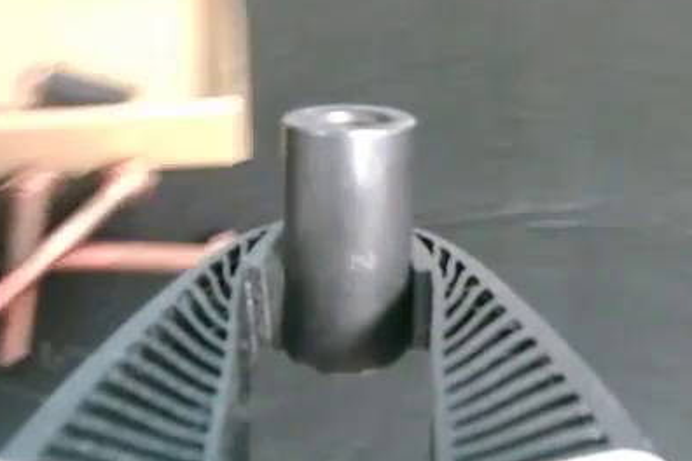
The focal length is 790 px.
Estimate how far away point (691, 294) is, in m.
0.32
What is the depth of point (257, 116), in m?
0.35
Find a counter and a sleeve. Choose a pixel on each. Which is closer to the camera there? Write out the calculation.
Counter: at (687, 96), depth ~ 37.8 cm
Sleeve: at (350, 172), depth ~ 11.6 cm
Compare the depths: 11.6 < 37.8
Closer: sleeve
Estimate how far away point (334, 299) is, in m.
0.12
